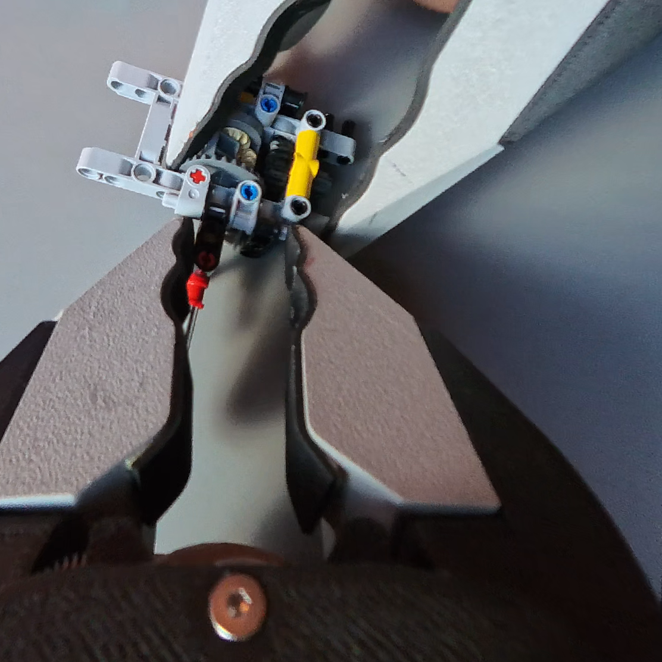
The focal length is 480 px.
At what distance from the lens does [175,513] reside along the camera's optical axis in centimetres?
14.1

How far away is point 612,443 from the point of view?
0.586 ft

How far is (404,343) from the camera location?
94 mm

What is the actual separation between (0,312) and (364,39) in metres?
0.172

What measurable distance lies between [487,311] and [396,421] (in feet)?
0.357

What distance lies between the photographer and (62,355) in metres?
0.080

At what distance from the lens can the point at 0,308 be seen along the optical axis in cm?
13.8

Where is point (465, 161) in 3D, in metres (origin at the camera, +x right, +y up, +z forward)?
(0.032, 0.043, 0.124)

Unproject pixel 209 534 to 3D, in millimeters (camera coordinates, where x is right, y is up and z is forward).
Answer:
(-37, -58, 143)

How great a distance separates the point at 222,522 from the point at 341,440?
0.087 m

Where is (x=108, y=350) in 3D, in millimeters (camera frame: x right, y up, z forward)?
(-41, -4, 82)

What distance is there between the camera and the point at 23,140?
0.148 m

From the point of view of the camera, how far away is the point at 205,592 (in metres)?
0.053

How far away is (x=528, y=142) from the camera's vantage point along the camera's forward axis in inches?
7.71

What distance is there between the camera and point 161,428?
72 millimetres
